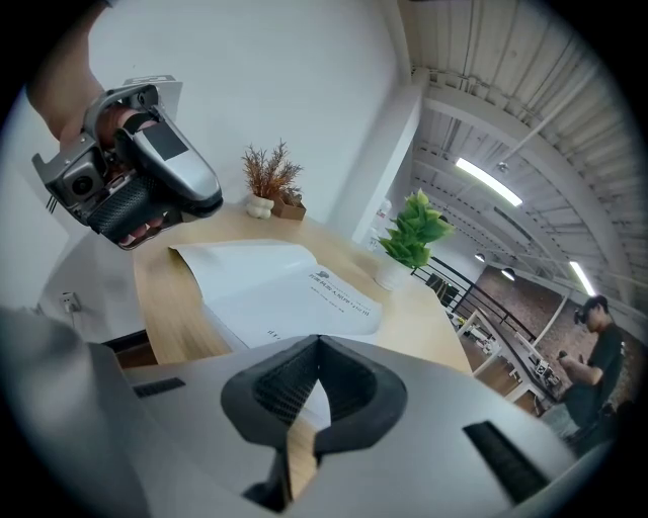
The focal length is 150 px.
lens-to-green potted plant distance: 0.39 m.
